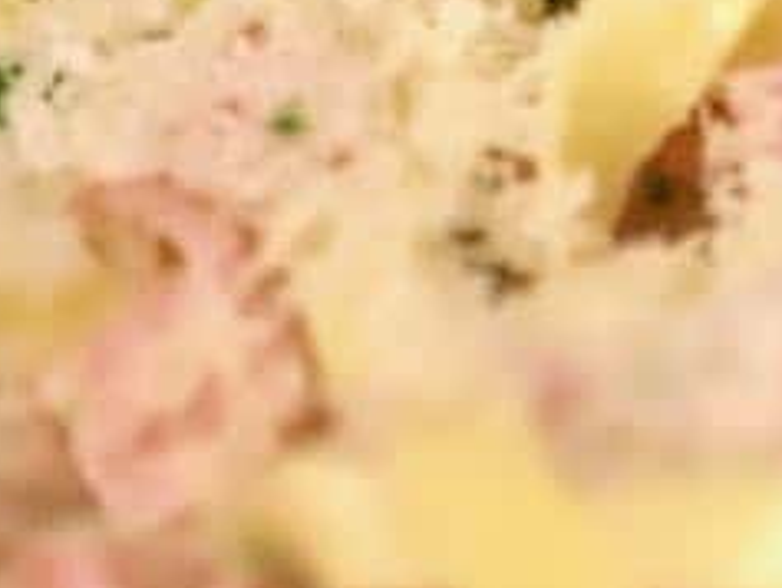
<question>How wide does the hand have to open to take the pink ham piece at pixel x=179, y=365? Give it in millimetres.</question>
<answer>17mm</answer>
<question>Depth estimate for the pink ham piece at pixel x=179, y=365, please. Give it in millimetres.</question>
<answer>435mm</answer>
